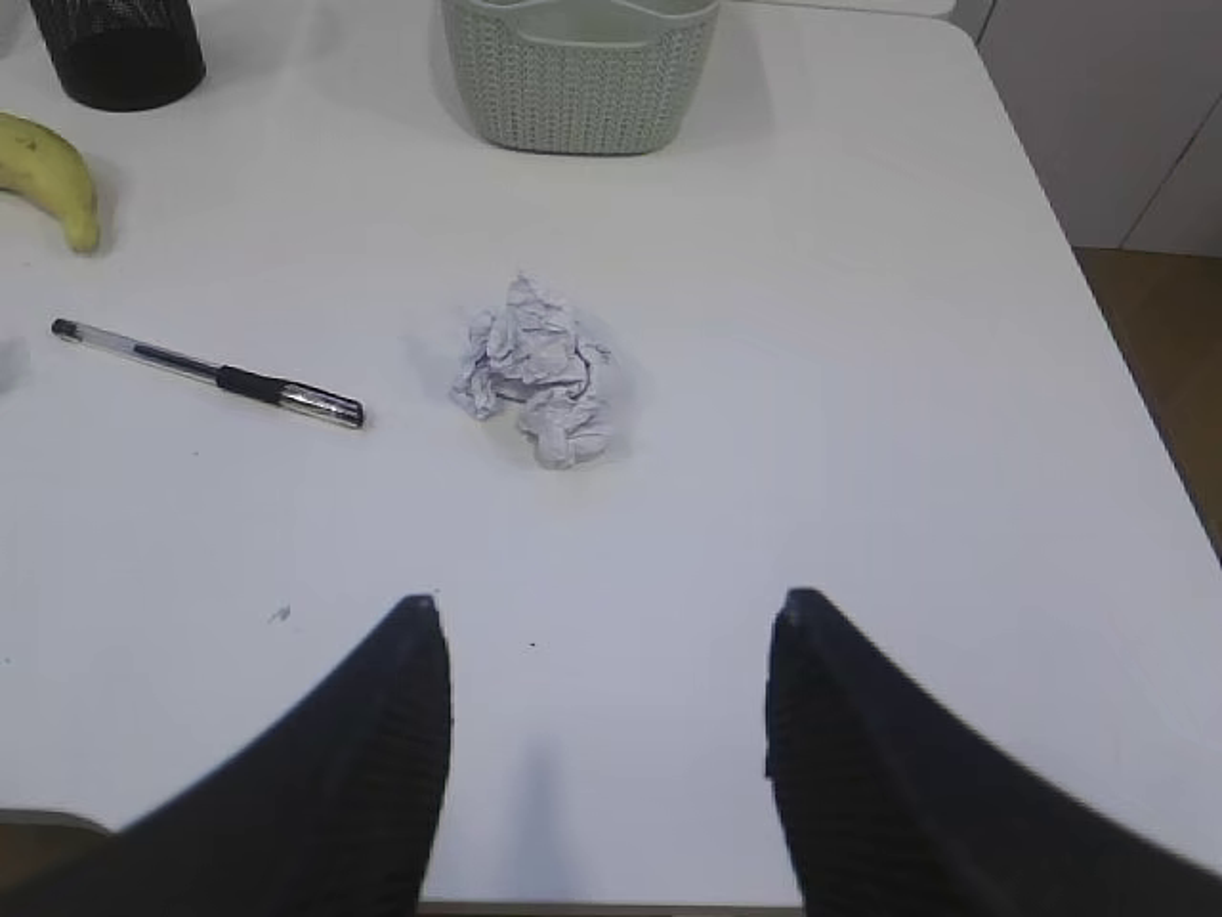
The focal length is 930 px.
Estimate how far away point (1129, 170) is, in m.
1.50
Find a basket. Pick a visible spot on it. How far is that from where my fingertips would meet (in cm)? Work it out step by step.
Where the fingertips would meet: pixel (604, 619), depth ≈ 12.1 cm
Basket: pixel (596, 77), depth ≈ 49.7 cm
Forward = object depth - fingertip depth = 49.7 - 12.1 = 37.6 cm
Right of the fingertips ≈ -0.8 cm
Down from the fingertips ≈ -20.8 cm
Distance = √(forward² + right² + down²) = √(37.6² + (-0.8)² + (-20.8)²) = 43.0 cm
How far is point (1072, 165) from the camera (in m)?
1.50
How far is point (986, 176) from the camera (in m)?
0.57
